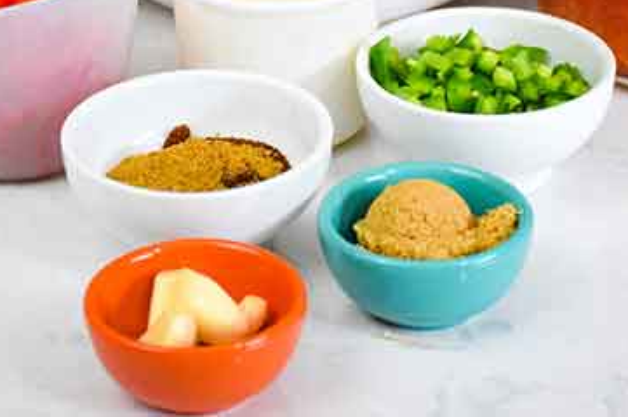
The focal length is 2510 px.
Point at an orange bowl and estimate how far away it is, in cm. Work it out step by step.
Position in the image: (200, 362)
Edge pixels: (89, 332), (305, 317)
Size in the image = sqrt((305 - 89)^2 + (332 - 317)^2) = 217 px
True size ≈ 6.6 cm
Distance from the camera = focal length * true size / size in the image = 2510 * 6.6 / 217 = 76.3 cm
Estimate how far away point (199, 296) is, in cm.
76.9
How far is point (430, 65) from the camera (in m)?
0.881
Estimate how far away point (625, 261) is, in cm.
84.7
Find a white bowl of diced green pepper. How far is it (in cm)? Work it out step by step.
Position in the image: (487, 87)
Edge pixels: (359, 80), (609, 98)
Size in the image = sqrt((609 - 359)^2 + (98 - 80)^2) = 251 px
True size ≈ 8.7 cm
Distance from the camera = focal length * true size / size in the image = 2510 * 8.7 / 251 = 87.0 cm
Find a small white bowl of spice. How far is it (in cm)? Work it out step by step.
Position in the image: (197, 157)
Edge pixels: (65, 160), (329, 150)
Size in the image = sqrt((329 - 65)^2 + (160 - 150)^2) = 264 px
True size ≈ 8.9 cm
Distance from the camera = focal length * true size / size in the image = 2510 * 8.9 / 264 = 84.6 cm
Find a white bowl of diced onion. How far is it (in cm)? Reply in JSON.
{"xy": [280, 23], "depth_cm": 88.9}
